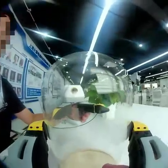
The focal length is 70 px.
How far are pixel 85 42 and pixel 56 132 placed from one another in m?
2.967

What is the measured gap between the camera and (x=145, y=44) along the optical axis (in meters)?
1.865

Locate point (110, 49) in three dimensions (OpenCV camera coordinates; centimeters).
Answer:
(111.9, -150.5, 284.8)

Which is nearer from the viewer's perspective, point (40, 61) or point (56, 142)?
point (56, 142)

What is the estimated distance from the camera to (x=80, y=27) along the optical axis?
1.798 metres

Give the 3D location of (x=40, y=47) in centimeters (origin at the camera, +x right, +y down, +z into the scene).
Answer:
(-170.2, -145.8, 229.3)

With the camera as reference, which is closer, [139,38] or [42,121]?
[42,121]

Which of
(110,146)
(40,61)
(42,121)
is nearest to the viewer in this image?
(110,146)

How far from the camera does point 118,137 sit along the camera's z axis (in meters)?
0.061

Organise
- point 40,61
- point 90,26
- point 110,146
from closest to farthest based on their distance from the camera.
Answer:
point 110,146, point 90,26, point 40,61

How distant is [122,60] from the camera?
11.089 feet

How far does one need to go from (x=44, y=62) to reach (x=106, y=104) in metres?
3.402

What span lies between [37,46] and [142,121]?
3.138 m

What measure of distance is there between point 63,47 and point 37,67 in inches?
53.93

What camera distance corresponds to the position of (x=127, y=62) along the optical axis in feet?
11.569

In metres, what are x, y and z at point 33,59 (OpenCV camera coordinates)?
(-1.663, -0.810, 1.892)

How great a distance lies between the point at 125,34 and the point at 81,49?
190.7 centimetres

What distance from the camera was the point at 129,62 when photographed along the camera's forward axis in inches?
135.00

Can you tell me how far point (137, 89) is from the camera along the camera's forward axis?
3.163 meters

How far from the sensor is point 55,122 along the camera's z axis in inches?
2.71

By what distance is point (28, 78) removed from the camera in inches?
66.45

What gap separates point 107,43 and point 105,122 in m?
3.096

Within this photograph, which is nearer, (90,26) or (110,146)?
(110,146)
